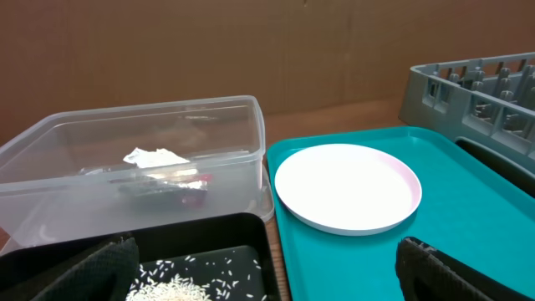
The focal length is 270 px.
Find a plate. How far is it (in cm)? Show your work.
Location: (348, 188)
Edges: (276, 189), (420, 189)
Size in pixels = 420 - 276 = 144 px
Physical size ≈ 18.1 cm
Distance = focal length * physical size / size in pixels = 270 * 18.1 / 144 = 33.9 cm
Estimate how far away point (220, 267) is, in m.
0.282
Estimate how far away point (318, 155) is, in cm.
42.9
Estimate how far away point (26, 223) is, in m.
0.294
